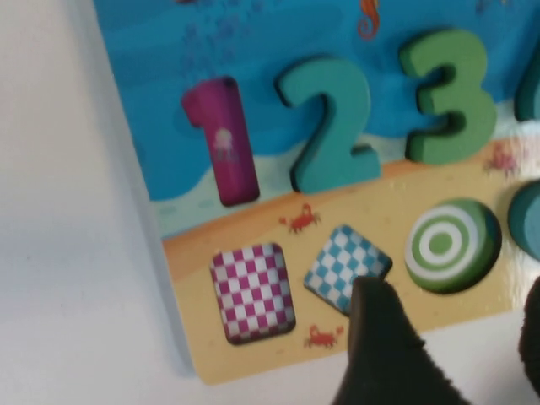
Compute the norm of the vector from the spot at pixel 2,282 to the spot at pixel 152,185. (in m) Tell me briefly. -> Just about 0.060m.
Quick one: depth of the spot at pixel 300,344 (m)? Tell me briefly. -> I'd estimate 0.181m.
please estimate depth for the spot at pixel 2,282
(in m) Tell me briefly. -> Roughly 0.167m from the viewpoint.
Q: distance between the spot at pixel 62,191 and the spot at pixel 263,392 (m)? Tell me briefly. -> Roughly 0.100m in a straight line.
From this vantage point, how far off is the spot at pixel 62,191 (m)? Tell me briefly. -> Roughly 0.161m from the viewpoint.
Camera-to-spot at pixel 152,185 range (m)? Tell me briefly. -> About 0.157m from the camera.
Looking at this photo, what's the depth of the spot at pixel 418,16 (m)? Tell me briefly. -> Its depth is about 0.154m.
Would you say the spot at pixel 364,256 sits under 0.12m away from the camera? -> Nope.
